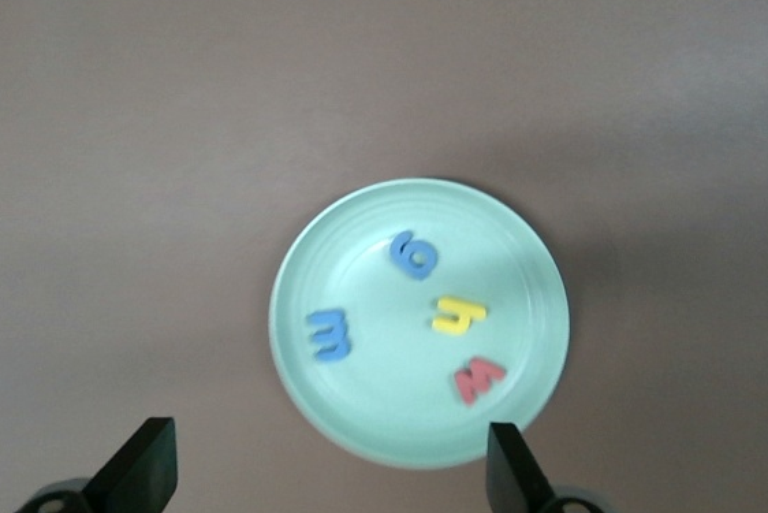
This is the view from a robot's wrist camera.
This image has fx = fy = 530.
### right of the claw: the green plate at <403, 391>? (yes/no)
Yes

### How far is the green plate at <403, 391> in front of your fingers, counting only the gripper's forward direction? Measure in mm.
213 mm

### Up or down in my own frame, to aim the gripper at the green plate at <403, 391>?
Down

